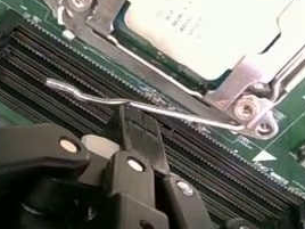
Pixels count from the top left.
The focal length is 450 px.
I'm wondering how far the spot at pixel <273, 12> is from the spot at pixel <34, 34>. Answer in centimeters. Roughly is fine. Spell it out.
eight centimetres
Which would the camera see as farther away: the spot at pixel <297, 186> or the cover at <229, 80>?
the spot at pixel <297, 186>
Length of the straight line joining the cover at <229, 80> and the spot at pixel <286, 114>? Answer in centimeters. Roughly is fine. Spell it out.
three centimetres
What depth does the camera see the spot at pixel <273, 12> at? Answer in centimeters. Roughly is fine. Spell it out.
fifteen centimetres
